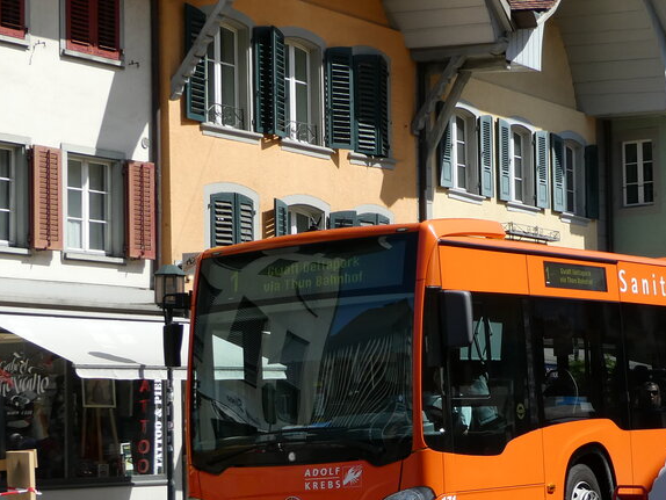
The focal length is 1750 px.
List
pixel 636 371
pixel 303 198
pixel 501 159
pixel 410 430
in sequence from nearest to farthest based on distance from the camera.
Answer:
pixel 410 430, pixel 636 371, pixel 303 198, pixel 501 159

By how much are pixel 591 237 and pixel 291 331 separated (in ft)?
72.0

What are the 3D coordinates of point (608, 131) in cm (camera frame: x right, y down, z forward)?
(584, -251, 3702)

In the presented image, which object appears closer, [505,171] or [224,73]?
[224,73]

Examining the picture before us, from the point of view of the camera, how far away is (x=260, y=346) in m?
15.4

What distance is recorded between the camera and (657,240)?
3667 centimetres

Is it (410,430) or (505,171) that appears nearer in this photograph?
(410,430)

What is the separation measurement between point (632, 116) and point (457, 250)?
22.1m

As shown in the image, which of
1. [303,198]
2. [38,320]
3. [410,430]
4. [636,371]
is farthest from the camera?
[303,198]

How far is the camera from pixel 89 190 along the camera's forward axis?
25.0m

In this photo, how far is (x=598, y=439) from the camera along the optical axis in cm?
1679

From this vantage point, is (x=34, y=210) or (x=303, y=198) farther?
(x=303, y=198)

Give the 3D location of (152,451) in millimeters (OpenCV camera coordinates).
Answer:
(-2688, 3014, 26290)

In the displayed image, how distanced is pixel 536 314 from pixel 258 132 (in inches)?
465

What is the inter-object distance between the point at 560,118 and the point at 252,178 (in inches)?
401

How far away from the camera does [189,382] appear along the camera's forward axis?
1602 centimetres

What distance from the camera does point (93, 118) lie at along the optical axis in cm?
2477

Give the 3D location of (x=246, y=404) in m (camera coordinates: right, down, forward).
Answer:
(-0.75, 1.34, 15.25)

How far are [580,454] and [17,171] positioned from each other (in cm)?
1018

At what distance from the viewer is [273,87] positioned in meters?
27.5

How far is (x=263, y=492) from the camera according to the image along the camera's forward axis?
15044 millimetres

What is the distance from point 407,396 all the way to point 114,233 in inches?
448

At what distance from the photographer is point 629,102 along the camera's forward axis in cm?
3572
